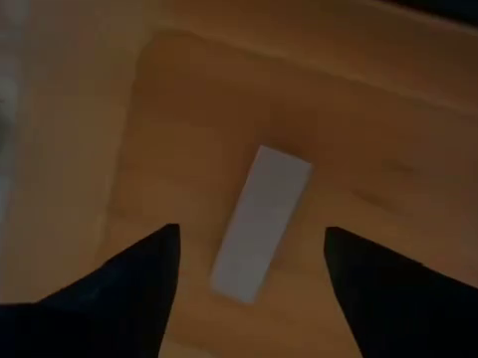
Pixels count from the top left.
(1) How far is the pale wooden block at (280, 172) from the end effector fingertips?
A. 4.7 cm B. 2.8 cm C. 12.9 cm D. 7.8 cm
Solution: A
